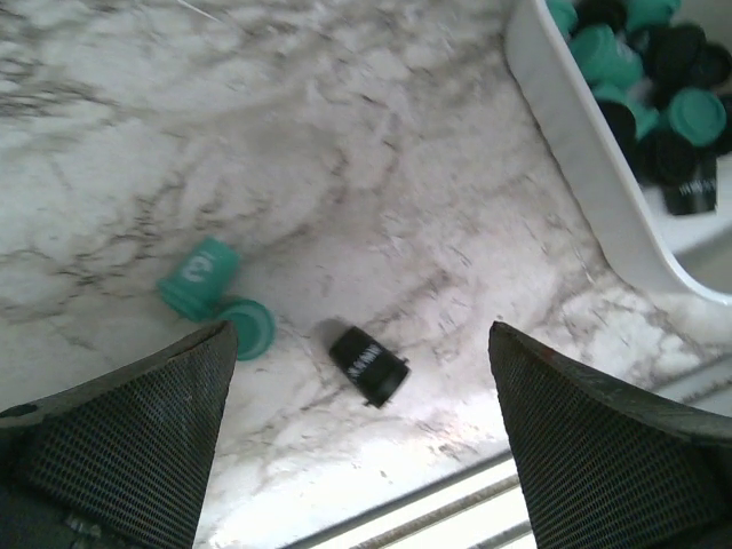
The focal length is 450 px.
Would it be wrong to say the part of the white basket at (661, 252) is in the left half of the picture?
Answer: Yes
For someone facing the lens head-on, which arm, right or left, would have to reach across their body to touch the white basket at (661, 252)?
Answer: Right
